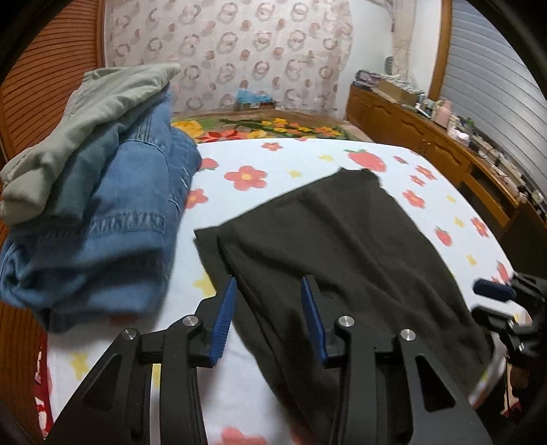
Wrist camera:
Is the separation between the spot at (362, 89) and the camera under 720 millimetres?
no
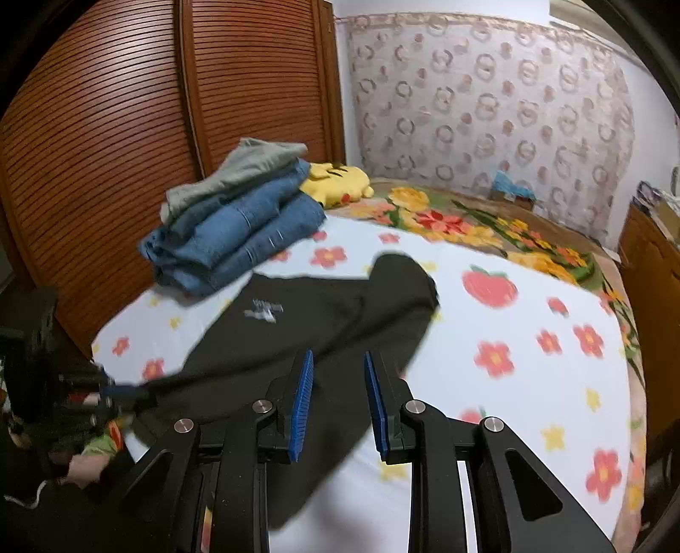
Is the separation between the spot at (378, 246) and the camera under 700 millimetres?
yes
